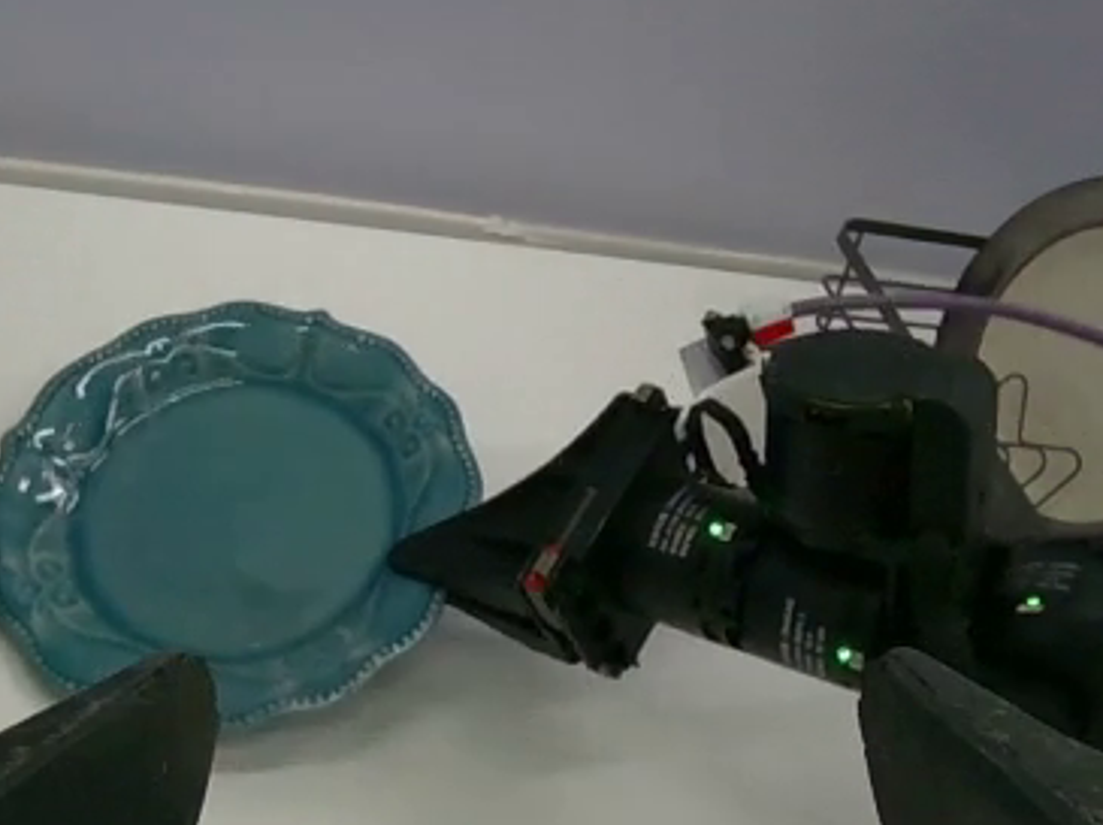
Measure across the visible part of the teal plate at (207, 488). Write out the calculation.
True span ~ 16.1 cm
Edge pixels: (2, 458), (391, 543)
Span in pixels = sqrt((391 - 2)**2 + (543 - 458)**2) = 398 px
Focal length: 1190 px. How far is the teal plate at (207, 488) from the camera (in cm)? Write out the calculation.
Distance = focal length * true span / span in pixels = 1190 * 16.1 / 398 = 48.1 cm
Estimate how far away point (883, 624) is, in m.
0.389
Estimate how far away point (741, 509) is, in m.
0.428
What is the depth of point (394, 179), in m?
0.755
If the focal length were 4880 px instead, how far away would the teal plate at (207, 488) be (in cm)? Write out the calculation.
Distance = focal length * true span / span in pixels = 4880 * 16.1 / 398 = 197.4 cm
